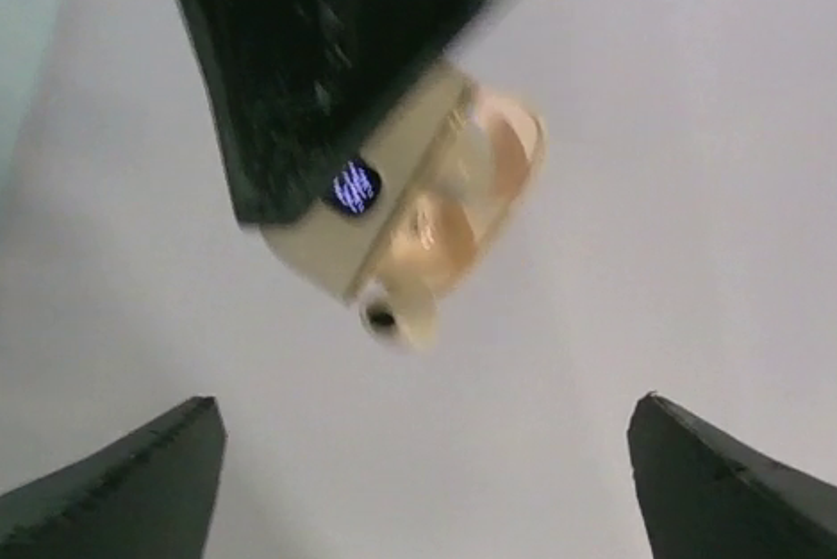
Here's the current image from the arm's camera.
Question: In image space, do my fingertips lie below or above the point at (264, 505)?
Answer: Above.

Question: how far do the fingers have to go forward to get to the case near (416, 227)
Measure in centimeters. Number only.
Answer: 3.1

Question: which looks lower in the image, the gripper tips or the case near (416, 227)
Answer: The gripper tips.

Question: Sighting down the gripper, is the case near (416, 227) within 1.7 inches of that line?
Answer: Yes.

